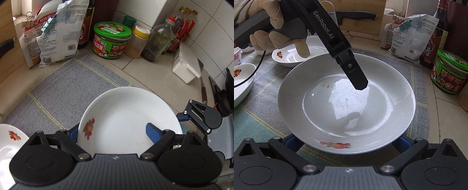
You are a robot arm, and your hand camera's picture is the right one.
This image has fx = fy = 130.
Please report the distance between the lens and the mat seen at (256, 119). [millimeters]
185 millimeters

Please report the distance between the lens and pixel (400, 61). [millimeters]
346 millimeters

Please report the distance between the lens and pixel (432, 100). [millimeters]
241 millimeters

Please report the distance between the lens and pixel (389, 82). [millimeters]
184 millimeters

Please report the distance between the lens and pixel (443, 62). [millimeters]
241 millimeters

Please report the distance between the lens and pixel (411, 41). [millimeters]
317 millimeters

